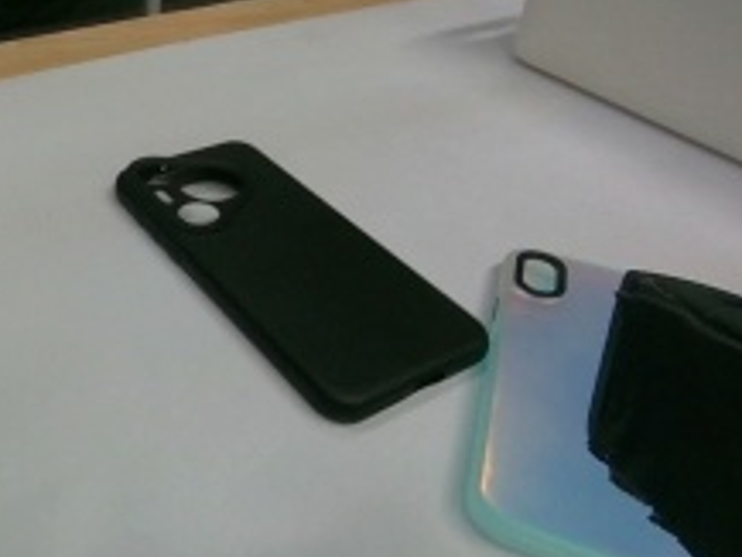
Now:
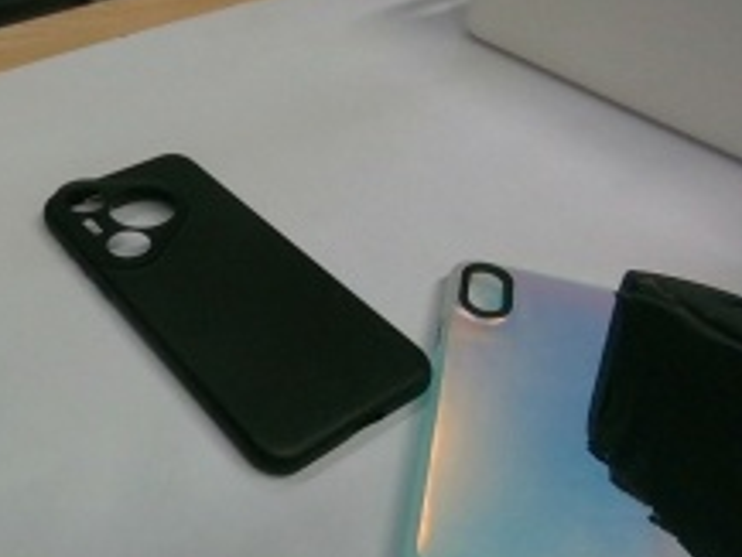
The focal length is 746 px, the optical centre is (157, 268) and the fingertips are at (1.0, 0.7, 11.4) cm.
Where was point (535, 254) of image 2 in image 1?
[585, 248]
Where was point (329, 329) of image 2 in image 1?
[391, 298]
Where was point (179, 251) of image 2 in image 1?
[246, 222]
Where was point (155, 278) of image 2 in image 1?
[224, 244]
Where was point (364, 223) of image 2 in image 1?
[420, 213]
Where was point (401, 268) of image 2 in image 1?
[457, 254]
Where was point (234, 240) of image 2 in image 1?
[298, 217]
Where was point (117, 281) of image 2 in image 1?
[187, 245]
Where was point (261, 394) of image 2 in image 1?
[328, 349]
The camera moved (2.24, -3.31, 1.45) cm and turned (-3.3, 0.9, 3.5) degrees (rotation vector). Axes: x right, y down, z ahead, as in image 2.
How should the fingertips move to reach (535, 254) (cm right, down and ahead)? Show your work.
Match in image 1: (585, 248)
Lens distortion: small
Without the rotation = (585, 248) rotated by (3.3, -0.9, -3.5) degrees = (568, 180)
Disparity in y = 180 − 254 = -74 px
Pixels from centre = 180 − 268 = -88 px
Depth = (focal length × move down − pixels from centre × move ahead) ÷ disparity = (746 × (-3.31) − (-88) × 1.45) ÷ (-74) = (-2469.26 − (-127.6)) ÷ (-74) = -2341.66 ÷ (-74) = 31.6 cm
Right of the camera = (x − centre x) × depth ÷ focal length = (535 − 157) × 31.6 ÷ 746 = 16.0 cm
Down from the camera = (y − centre y) × depth ÷ focal length = (254 − 268) × 31.6 ÷ 746 = -0.6 cm
From the fingertips = (right, down, depth) − fingertips = (16.0, -0.6, 31.6) − (1.0, 0.7, 11.4) = (15.0, -1.3, 20.2) cm
Would closing now pinch that exact spot? no
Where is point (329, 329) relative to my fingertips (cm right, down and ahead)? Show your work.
Match in image 1: (391, 298)
Lens distortion: small
Without the rotation = (391, 298) rotated by (3.3, -0.9, -3.5) degrees = (378, 241)
Disparity in y = 241 − 329 = -88 px
Pixels from centre = 241 − 268 = -27 px
Depth = (focal length × move down − pixels from centre × move ahead) ÷ disparity = (746 × (-3.31) − (-27) × 1.45) ÷ (-88) = (-2469.26 − (-39.15)) ÷ (-88) = -2430.11 ÷ (-88) = 27.6 cm
Right of the camera = (x − centre x) × depth ÷ focal length = (329 − 157) × 27.6 ÷ 746 = 6.4 cm
Down from the camera = (y − centre y) × depth ÷ focal length = (329 − 268) × 27.6 ÷ 746 = 2.3 cm
From the fingertips = (right, down, depth) − fingertips = (6.4, 2.3, 27.6) − (1.0, 0.7, 11.4) = (5.4, 1.6, 16.2) cm
Would closing now pinch that exact spot? no
